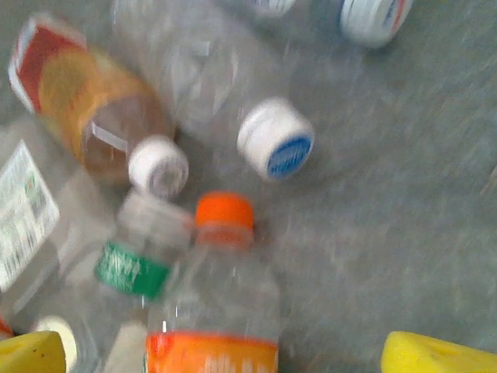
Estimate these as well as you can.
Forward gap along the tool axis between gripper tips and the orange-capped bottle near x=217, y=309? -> 4.6 cm
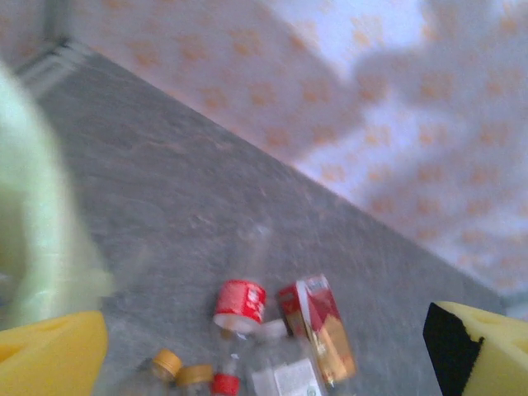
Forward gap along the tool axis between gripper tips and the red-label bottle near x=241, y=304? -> 23.4 cm
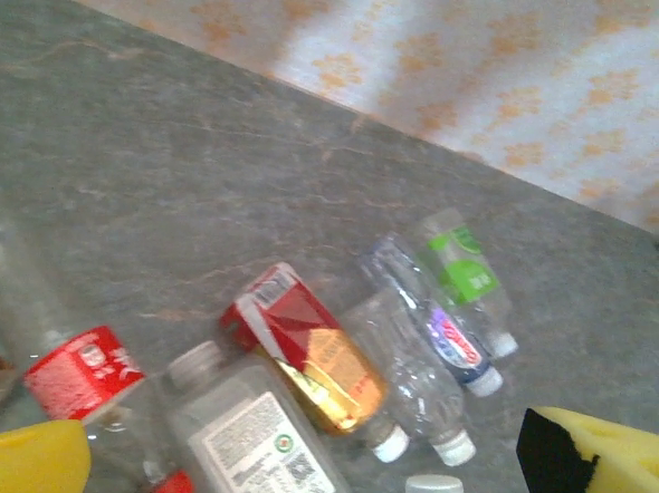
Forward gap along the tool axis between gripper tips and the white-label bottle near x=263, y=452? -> 14.8 cm
